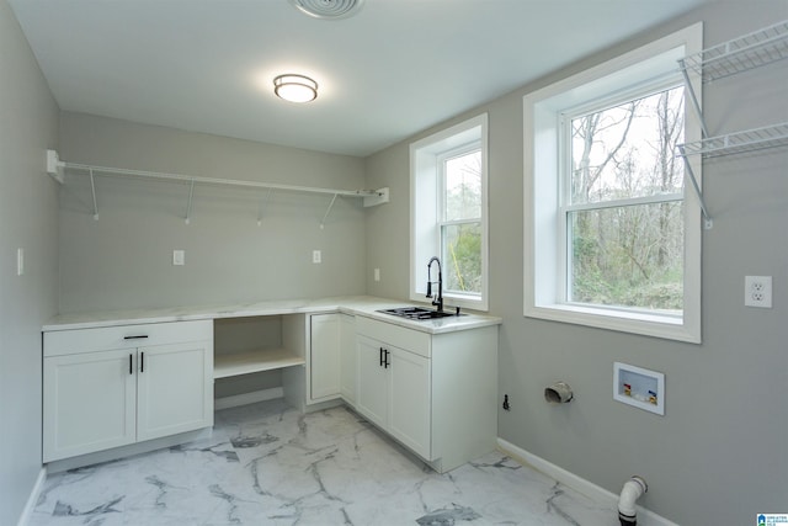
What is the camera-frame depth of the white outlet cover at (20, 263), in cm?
180.3
